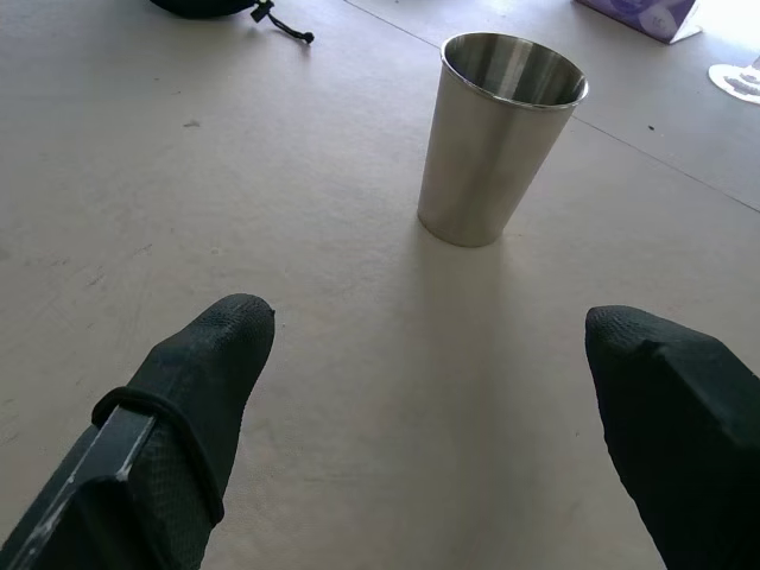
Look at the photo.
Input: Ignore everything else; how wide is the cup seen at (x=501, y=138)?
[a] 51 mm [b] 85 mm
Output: a
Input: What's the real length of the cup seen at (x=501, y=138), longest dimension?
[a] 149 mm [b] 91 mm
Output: b
